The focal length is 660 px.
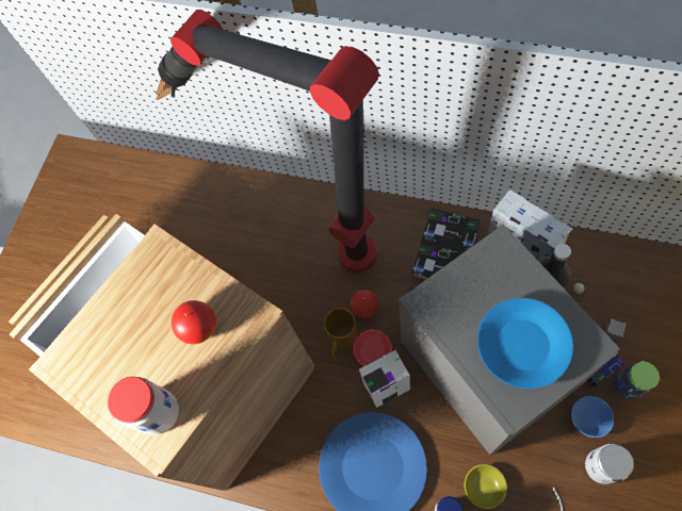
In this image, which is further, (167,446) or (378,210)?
(378,210)

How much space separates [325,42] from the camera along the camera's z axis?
137.9cm

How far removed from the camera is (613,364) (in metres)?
1.454

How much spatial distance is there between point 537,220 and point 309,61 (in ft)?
2.142

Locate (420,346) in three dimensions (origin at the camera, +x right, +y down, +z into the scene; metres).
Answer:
(0.165, 0.189, 1.373)

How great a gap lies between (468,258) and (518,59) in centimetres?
39.7

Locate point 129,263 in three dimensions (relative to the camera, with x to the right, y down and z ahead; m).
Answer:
(-0.394, 0.015, 1.235)

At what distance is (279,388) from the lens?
54.83 inches

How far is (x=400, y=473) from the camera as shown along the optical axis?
143.9 centimetres

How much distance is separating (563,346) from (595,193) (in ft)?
2.004

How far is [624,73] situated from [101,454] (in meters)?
1.376

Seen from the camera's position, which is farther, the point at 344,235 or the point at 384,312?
the point at 384,312

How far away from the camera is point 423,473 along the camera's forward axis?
141.8cm

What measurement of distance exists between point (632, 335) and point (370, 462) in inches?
25.96

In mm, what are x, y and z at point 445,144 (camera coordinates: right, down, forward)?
(257, -272, 1619)

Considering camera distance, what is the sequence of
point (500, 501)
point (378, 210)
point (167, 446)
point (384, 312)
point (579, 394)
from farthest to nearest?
point (378, 210), point (384, 312), point (579, 394), point (500, 501), point (167, 446)

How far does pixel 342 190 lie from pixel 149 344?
0.452 metres

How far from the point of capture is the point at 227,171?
178.3 centimetres

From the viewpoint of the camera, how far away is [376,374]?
1372 mm

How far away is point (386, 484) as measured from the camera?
1.432 metres

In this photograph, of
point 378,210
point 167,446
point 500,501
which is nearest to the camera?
point 167,446

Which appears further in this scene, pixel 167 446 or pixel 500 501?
pixel 500 501

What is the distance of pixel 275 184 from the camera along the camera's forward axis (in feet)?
5.751
